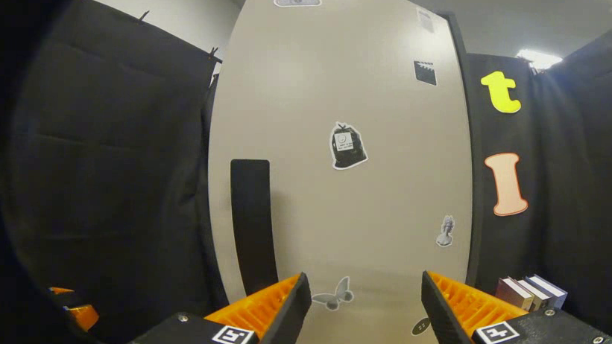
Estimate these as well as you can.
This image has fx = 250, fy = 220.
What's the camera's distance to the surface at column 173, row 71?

It's 0.889 metres away.

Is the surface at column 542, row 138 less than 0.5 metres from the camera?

No

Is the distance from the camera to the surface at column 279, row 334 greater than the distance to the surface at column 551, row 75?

No

